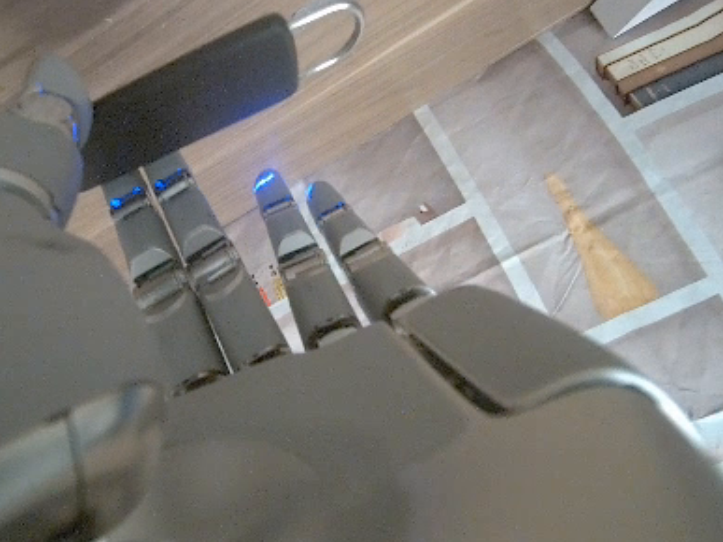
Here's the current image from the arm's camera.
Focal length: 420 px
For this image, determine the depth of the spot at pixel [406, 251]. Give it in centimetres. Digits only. 49.7
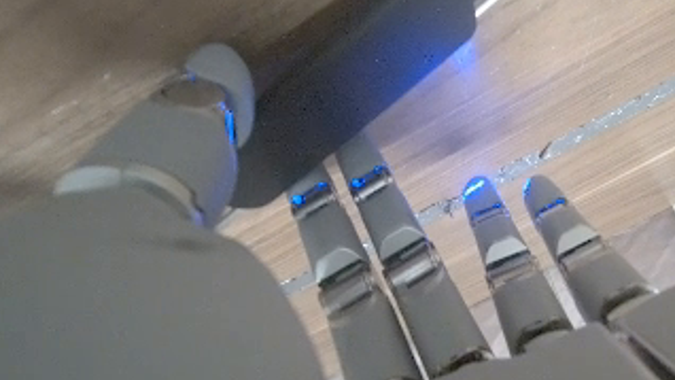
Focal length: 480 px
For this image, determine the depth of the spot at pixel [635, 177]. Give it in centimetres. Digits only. 31.7
